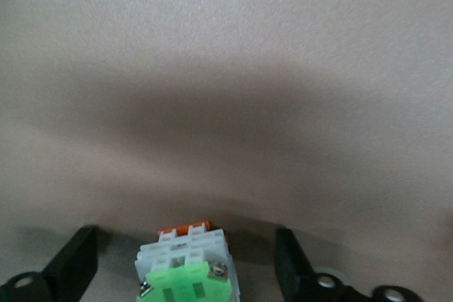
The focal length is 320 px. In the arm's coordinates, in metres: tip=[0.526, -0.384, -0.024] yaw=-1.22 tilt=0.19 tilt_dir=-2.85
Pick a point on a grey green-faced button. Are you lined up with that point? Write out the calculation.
Grey green-faced button: pixel (187, 285)
Spot straight below the gripper: (186, 237)
Error right in the picture ~ 0.003 m
Error up in the picture ~ 0.008 m, ignoring height (the point only appears below the landing spot because of the viewpoint)
Picture right, in the arm's axes = (cos(yaw), sin(yaw)) = (cos(-1.22), sin(-1.22)) = (0.344, -0.939)
Picture up, in the arm's axes = (-sin(yaw), cos(yaw)) = (0.939, 0.344)
Move = error right * picture right + error up * picture up = 0.003 * (0.344, -0.939) + 0.008 * (0.939, 0.344) = (0.009, 0.000) m
Goal = tip + move = (0.526, -0.384) + (0.009, 0.000) = (0.535, -0.384) m
Distance to move = sqrt(0.009**2 + 0.000**2) = 0.009 m
Lined up (within 0.02 m)? 0.009 < 0.02, so yes
